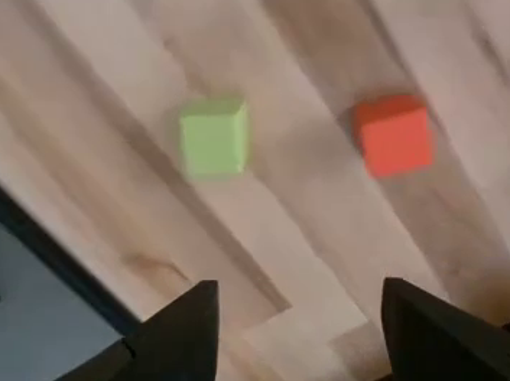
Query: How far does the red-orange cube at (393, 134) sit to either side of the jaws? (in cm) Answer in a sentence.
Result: In the left-right direction, the red-orange cube at (393, 134) is displaced from the claw by 5.0 centimeters right.
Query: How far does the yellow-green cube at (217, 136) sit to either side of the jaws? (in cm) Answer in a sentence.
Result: In the left-right direction, the yellow-green cube at (217, 136) is displaced from the claw by 3.2 centimeters left.
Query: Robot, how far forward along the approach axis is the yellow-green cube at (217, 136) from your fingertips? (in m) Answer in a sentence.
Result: Depth-wise, along the approach, the yellow-green cube at (217, 136) lies in front of the fingers by 0.125 meters.
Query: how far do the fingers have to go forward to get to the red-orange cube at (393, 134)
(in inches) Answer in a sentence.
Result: The along-axis distance from the fingertips to the red-orange cube at (393, 134) works out to 4.7 inches.
